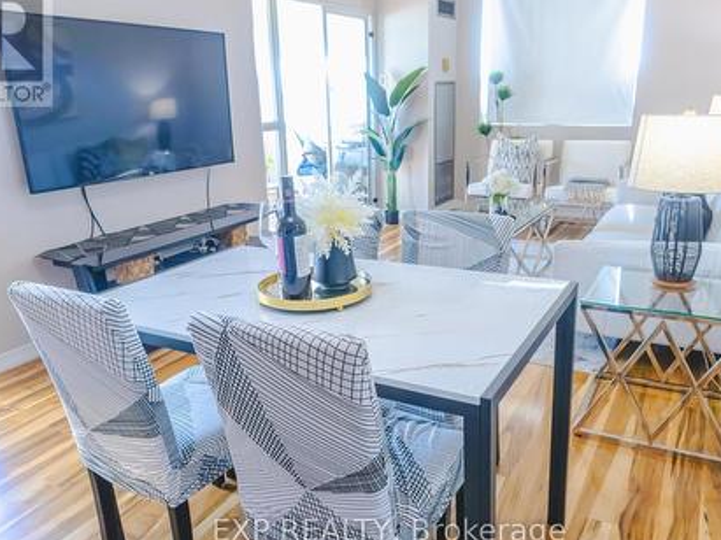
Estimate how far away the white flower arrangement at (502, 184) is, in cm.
364.4
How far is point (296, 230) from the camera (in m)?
1.629
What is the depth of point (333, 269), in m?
1.688
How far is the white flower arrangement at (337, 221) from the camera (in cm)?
158.7
